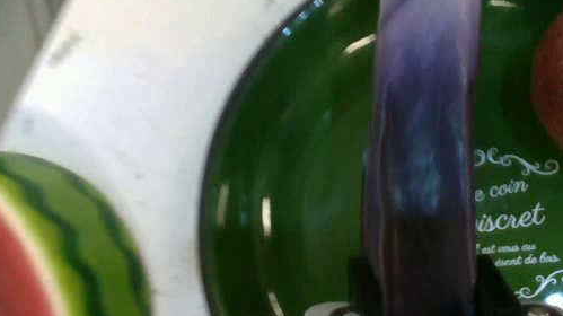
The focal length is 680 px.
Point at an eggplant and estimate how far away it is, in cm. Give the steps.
Position in the image: (420, 228)
Edge pixels: (368, 153), (472, 152)
Size in pixels = √((472 − 368)² + (153 − 152)²) = 104 px
Actual size ≈ 2.5 cm
Depth = focal length × actual size / size in pixels = 680 × 2.5 / 104 = 16.3 cm
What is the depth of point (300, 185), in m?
0.298
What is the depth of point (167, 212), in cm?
31.0
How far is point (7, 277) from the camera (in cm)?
27.0
